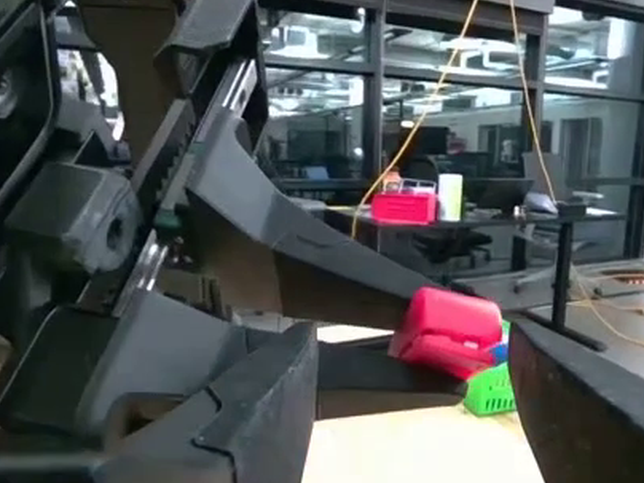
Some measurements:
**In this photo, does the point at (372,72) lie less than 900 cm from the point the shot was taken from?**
Yes.

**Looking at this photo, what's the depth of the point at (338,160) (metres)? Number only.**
3.851

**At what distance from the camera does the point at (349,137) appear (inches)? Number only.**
151.7

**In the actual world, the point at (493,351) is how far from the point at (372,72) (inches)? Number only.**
153.1

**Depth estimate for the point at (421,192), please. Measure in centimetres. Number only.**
263.0

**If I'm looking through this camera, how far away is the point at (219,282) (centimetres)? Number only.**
14.2

